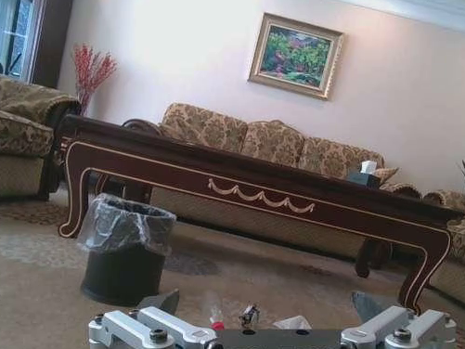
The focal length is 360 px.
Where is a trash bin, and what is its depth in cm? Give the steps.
Location: (124, 234)
Edges: (78, 241), (163, 263)
Span in pixels = √((163 − 78)² + (263 − 241)²) = 88 px
True span ≈ 24.5 cm
Depth = focal length × true span / span in pixels = 360 × 24.5 / 88 = 100.2 cm
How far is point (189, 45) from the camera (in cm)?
343.5
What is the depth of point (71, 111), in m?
2.145
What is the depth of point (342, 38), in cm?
341.0
